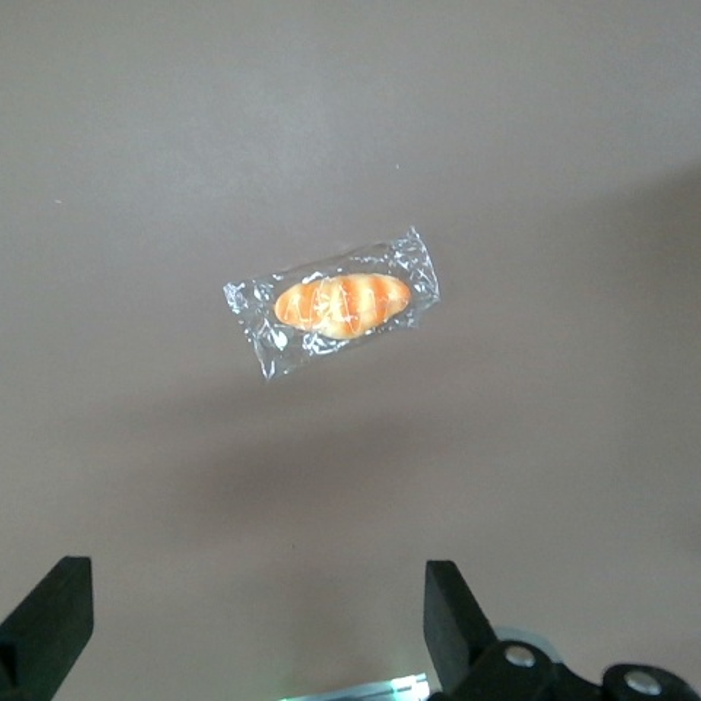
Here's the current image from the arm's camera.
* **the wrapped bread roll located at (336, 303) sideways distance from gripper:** Right: 5.5 cm
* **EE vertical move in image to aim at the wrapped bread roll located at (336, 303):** Up
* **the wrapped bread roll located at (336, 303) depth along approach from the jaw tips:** 41.2 cm
